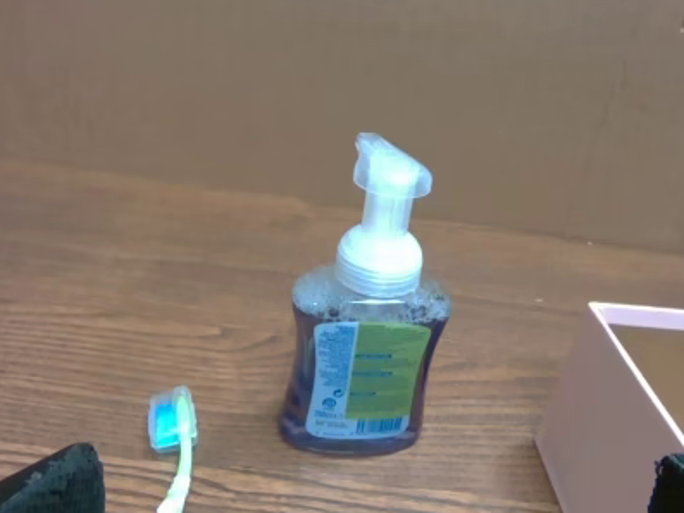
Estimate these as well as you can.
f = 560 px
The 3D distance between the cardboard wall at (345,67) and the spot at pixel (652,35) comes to 0.29 m.
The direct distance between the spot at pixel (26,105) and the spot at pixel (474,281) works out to 0.48 m.
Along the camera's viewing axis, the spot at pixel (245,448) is 0.31 m out.
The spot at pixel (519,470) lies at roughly 0.31 m from the camera.
